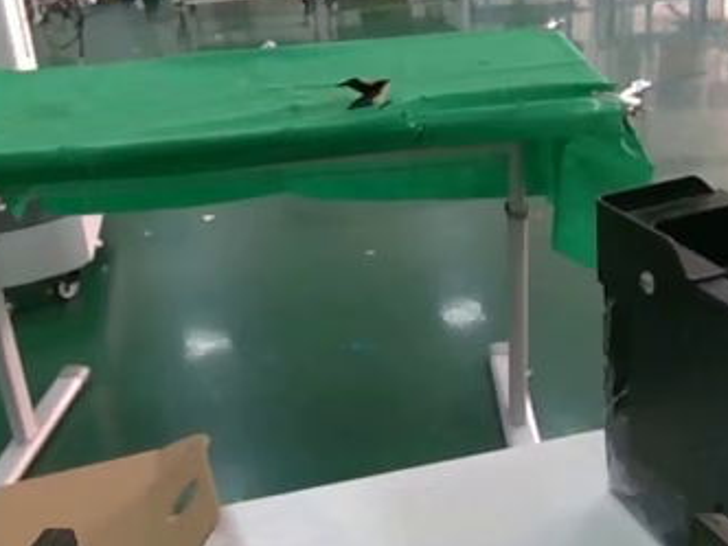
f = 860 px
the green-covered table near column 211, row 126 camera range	119 cm.
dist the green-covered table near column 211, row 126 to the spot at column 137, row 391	97 cm.
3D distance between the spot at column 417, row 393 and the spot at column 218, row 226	112 cm.
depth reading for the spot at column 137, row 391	199 cm.
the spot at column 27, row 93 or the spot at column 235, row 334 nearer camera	The spot at column 27, row 93.
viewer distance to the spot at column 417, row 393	193 cm.
